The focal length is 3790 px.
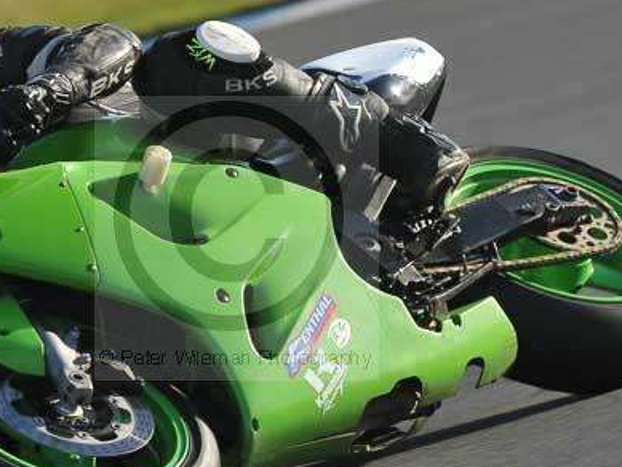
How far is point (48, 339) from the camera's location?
7.89 m

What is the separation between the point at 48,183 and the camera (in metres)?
8.21

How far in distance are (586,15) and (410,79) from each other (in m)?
9.72

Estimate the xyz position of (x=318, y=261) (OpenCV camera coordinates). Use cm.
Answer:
(2, 6, 873)

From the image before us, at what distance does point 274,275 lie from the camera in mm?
8586

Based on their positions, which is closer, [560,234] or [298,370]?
[298,370]

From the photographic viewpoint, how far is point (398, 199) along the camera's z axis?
9.58m

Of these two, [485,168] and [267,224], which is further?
[485,168]

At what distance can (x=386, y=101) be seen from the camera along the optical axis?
9.77 m

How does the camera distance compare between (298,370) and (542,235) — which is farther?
(542,235)

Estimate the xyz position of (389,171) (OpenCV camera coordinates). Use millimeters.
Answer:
(196, -154, 9482)

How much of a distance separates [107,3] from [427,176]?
61.6 ft

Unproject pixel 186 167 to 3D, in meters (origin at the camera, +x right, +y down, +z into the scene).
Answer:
(-0.29, -0.15, 8.78)

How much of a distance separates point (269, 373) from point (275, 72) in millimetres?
1093

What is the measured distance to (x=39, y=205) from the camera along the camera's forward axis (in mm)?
8115

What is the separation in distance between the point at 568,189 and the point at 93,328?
222 centimetres

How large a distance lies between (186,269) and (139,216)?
0.18 metres

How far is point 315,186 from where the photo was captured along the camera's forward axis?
9354mm

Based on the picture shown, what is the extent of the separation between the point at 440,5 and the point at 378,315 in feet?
43.6

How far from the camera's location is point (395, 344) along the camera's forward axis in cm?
875

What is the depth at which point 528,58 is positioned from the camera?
18.6 meters
